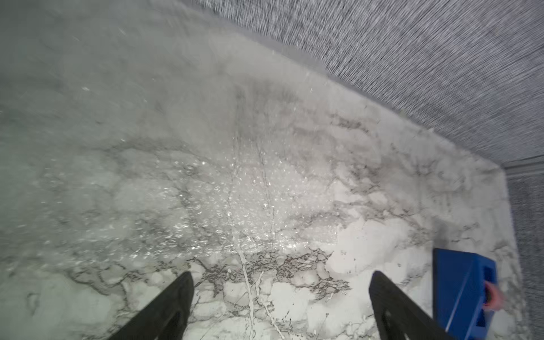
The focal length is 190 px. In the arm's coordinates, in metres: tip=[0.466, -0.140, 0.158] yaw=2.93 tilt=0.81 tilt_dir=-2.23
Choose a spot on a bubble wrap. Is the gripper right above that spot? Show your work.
Bubble wrap: pixel (236, 191)
Going straight down, the gripper lands at: (226, 247)
Error right in the image ≈ 0.008 m
Error up in the image ≈ 0.060 m
Image right, in the arm's axes = (cos(yaw), sin(yaw)) = (cos(2.93), sin(2.93)) = (-0.978, 0.210)
Image up, in the arm's axes = (-sin(yaw), cos(yaw)) = (-0.210, -0.978)
Move = error right · image right + error up · image up = 0.008 · (-0.978, 0.210) + 0.060 · (-0.210, -0.978) = (-0.020, -0.057) m
Goal = tip + move = (0.466, -0.140) + (-0.020, -0.057) = (0.446, -0.197) m
Length of the move = √((-0.020)² + (-0.057)²) = 0.060 m
Lined up (within 0.02 m)? 0.060 ≥ 0.02, so no
